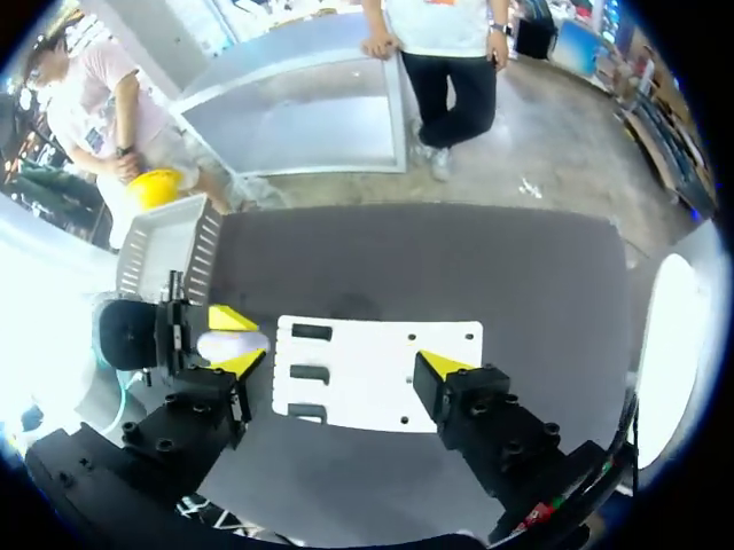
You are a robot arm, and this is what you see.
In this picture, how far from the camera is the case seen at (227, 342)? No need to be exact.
roughly 6 inches
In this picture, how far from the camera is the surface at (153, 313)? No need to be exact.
roughly 7 inches
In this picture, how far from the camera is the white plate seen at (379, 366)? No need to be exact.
roughly 12 inches
